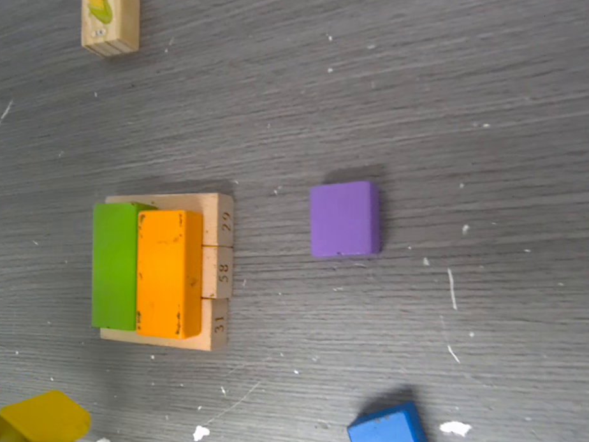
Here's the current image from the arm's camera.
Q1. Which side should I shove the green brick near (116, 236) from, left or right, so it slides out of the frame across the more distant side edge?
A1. left

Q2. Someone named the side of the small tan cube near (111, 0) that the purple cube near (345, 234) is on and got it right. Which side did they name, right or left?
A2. right

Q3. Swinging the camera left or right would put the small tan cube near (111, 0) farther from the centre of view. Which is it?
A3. right

